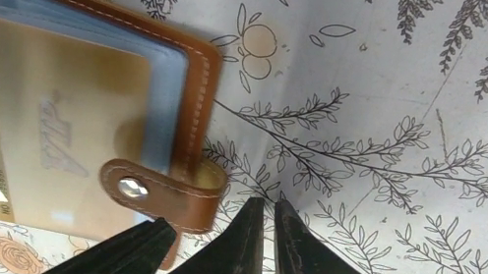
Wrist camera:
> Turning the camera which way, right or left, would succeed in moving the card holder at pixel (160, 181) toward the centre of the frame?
left
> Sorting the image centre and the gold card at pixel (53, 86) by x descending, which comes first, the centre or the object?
the centre
